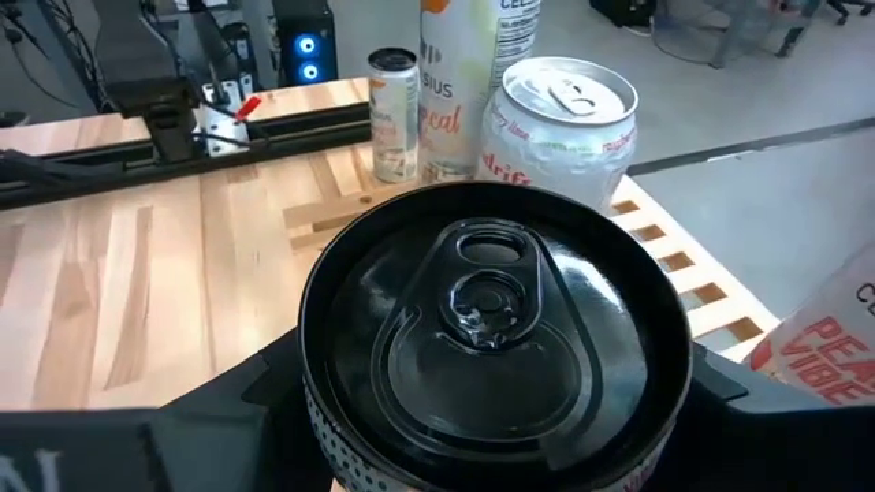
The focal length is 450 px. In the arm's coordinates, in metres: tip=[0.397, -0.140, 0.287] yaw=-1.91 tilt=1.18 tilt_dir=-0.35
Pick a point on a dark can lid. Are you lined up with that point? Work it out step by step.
Dark can lid: pixel (494, 328)
Spot straight below the gripper: (476, 317)
Error right in the picture ≈ -0.002 m
Error up in the picture ≈ -0.024 m
Picture right, in the arm's axes = (cos(yaw), sin(yaw)) = (cos(-1.91), sin(-1.91)) = (-0.333, -0.943)
Picture up, in the arm's axes = (-sin(yaw), cos(yaw)) = (0.943, -0.333)
Move = error right * picture right + error up * picture up = -0.002 * (-0.333, -0.943) + (-0.024) * (0.943, -0.333) = (-0.022, 0.010) m
Goal = tip + move = (0.397, -0.140) + (-0.022, 0.010) = (0.375, -0.130) m
Distance to move = sqrt((-0.022)^2 + 0.010^2) = 0.024 m
Lined up (within 0.02 m)? 0.024 >= 0.02, so no
